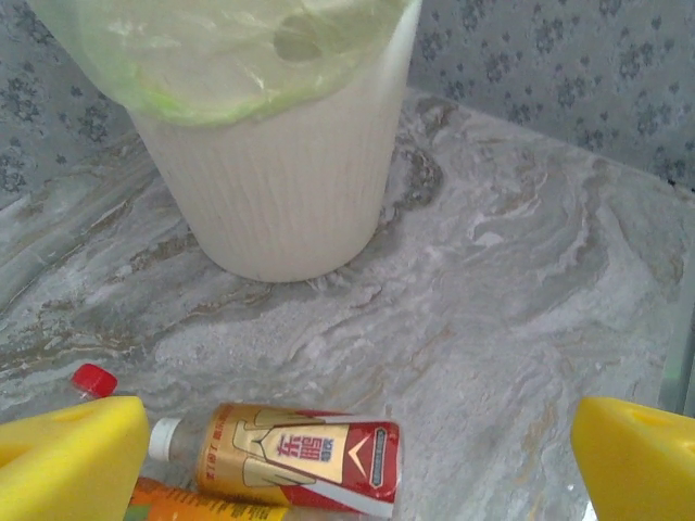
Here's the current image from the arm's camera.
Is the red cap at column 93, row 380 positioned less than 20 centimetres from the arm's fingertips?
no

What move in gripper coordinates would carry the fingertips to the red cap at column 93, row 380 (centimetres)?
In the end effector's own frame, reaching the red cap at column 93, row 380 takes a move of 20.7 centimetres to the left, 15.6 centimetres down and 18.8 centimetres forward.

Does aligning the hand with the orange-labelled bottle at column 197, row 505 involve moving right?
no

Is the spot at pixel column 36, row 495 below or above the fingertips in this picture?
In the picture, the spot at pixel column 36, row 495 is below the fingertips.

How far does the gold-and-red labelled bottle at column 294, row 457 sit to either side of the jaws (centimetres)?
Seen from the wrist camera, the gold-and-red labelled bottle at column 294, row 457 is offset from the fingertips by 4.2 centimetres to the left.

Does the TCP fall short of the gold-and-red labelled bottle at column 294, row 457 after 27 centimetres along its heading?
no

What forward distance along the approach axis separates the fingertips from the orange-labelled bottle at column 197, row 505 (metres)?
Moving straight along its axis, the tool tip reaches the level of the orange-labelled bottle at column 197, row 505 after 0.112 metres.

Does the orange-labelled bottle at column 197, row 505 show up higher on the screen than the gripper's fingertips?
No.

